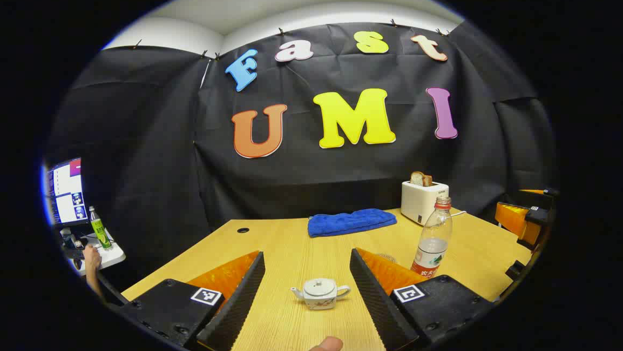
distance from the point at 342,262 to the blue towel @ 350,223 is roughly 21.9 cm
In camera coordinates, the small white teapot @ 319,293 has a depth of 19.9 cm.
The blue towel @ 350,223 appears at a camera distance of 58.4 cm.
